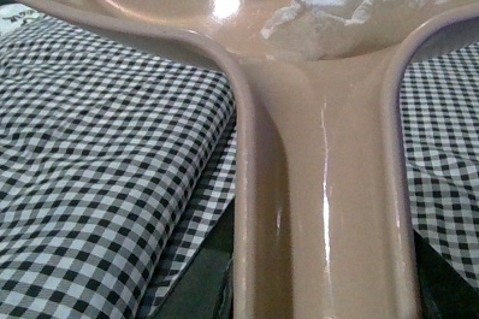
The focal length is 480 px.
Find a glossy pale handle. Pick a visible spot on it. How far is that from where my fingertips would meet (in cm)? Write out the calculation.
Where the fingertips would meet: pixel (307, 211), depth ≈ 10.2 cm
Glossy pale handle: pixel (323, 299), depth ≈ 8.0 cm
Forward = object depth − fingertip depth = 8.0 − 10.2 = -2.2 cm
Right of the fingertips ≈ 0.1 cm
Down from the fingertips ≈ 1.0 cm
Distance = √(forward² + right² + down²) = √((-2.2)² + 0.1² + 1.0²) = 2.4 cm
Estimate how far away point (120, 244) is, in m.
0.45
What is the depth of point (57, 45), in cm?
85.3
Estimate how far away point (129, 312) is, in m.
0.43
